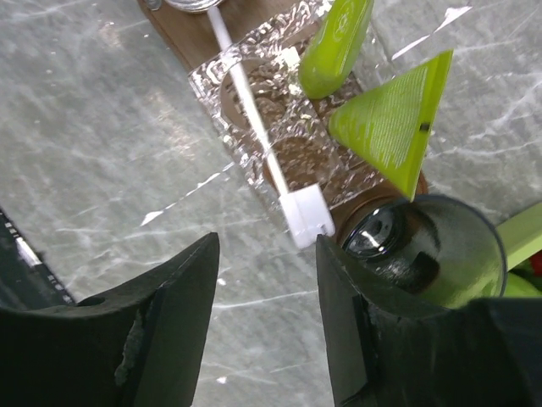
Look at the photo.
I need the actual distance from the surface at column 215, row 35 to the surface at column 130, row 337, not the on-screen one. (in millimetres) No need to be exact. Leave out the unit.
221
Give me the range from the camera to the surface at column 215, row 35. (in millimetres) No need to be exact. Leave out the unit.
232
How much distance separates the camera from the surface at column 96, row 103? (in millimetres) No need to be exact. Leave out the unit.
282
